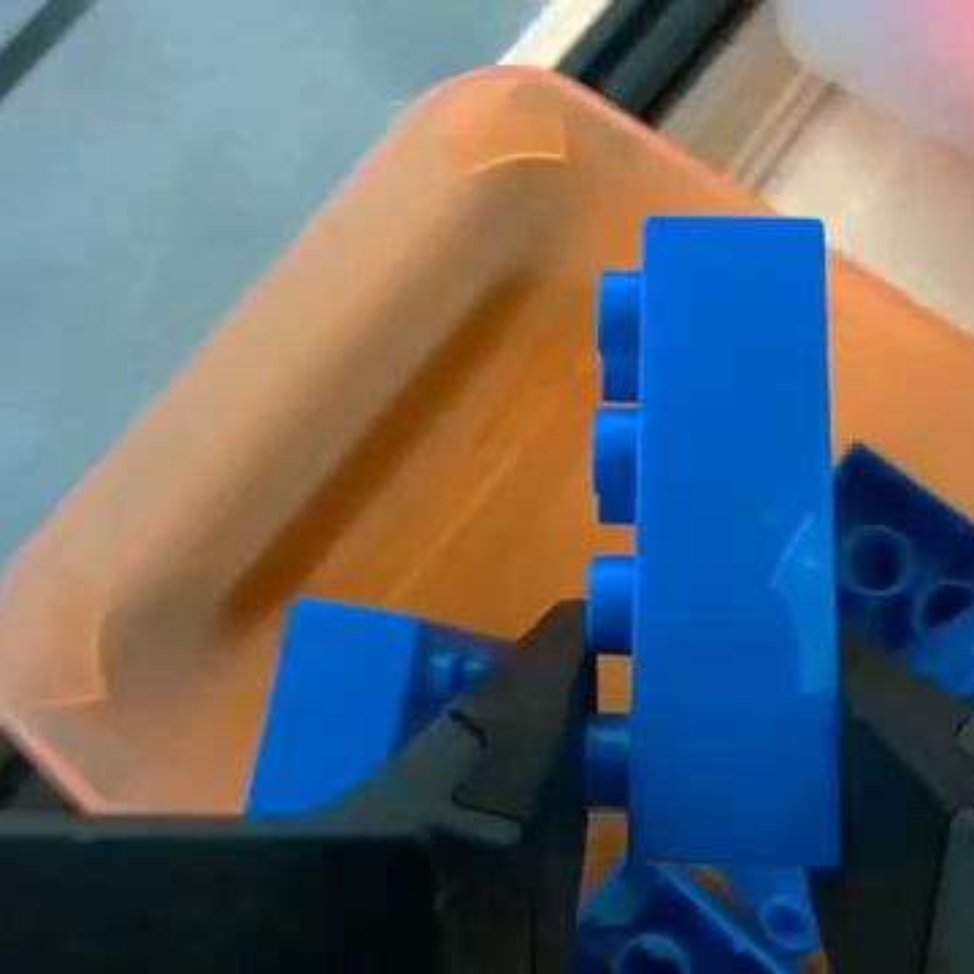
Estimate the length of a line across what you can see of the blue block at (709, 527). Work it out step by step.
Physical size ≈ 6.4 cm
Edge pixels: (706, 217), (714, 863)
Size in pixels = sqrt((714 - 706)^2 + (863 - 217)^2) = 646 px
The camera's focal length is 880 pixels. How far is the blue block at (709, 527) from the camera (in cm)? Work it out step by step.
Distance from the camera = focal length * physical size / size in pixels = 880 * 6.4 / 646 = 8.7 cm
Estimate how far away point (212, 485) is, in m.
0.159
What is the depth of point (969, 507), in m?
0.159
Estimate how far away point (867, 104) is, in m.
0.201
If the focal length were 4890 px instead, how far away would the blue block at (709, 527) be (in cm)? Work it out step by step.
Distance from the camera = focal length * physical size / size in pixels = 4890 * 6.4 / 646 = 48.4 cm
